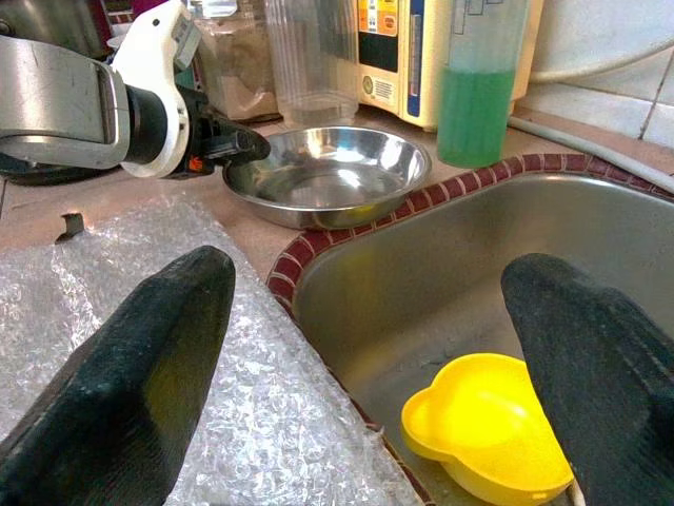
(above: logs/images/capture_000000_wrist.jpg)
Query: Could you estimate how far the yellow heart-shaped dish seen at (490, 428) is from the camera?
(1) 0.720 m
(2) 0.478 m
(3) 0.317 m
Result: (3)
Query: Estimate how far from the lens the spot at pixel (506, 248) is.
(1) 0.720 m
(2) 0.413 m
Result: (2)
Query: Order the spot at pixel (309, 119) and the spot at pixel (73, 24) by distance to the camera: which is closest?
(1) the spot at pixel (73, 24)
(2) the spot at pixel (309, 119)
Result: (2)
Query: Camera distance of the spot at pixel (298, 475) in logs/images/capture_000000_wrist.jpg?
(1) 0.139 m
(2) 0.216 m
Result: (1)
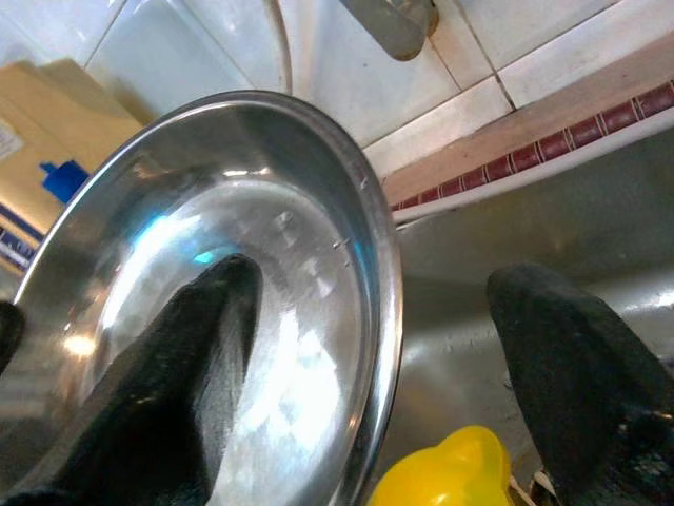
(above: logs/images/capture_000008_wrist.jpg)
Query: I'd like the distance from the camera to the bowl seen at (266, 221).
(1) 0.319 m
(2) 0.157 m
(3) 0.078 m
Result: (2)
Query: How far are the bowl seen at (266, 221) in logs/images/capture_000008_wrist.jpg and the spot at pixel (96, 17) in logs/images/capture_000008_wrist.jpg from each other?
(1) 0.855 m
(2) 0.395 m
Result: (2)
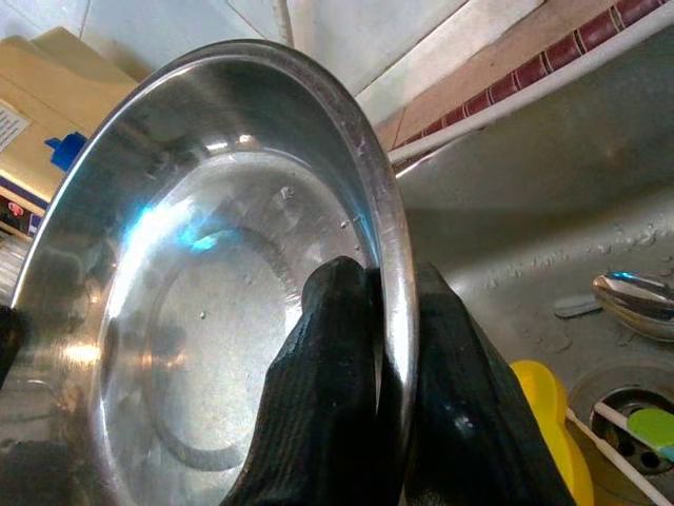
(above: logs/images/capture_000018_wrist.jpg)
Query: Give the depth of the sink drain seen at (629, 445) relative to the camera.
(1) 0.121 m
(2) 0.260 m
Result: (2)
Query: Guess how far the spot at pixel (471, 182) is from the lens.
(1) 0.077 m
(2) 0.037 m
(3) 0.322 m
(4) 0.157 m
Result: (3)
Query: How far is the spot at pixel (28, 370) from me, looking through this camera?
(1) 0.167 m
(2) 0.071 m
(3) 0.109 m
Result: (1)
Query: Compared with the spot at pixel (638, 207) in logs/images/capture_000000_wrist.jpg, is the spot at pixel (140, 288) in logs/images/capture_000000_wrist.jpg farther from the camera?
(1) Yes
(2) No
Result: (2)
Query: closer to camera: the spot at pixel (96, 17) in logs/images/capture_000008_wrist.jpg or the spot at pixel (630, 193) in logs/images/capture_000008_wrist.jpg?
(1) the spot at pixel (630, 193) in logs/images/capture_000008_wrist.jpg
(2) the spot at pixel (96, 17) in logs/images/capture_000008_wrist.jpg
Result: (1)
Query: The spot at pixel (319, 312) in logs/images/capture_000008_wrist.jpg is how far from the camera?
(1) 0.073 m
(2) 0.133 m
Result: (2)
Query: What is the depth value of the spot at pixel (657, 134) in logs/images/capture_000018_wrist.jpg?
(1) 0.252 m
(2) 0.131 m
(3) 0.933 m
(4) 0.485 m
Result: (1)
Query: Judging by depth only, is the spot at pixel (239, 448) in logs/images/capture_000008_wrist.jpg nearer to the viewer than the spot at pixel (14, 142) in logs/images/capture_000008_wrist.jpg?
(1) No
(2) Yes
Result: (2)
